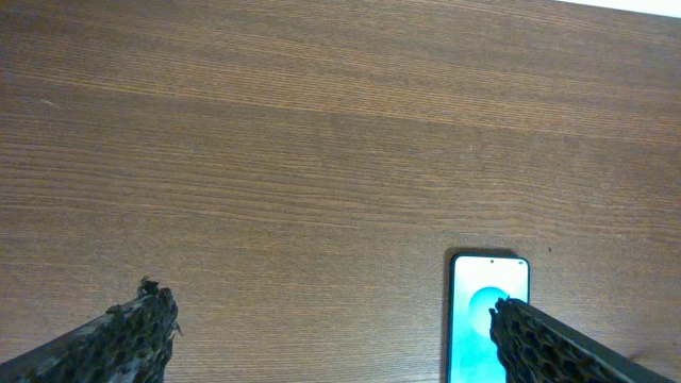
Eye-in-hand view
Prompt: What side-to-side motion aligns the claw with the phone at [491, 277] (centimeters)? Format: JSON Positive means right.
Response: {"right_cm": 14}

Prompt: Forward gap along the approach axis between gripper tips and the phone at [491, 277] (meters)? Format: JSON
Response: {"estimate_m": 0.18}

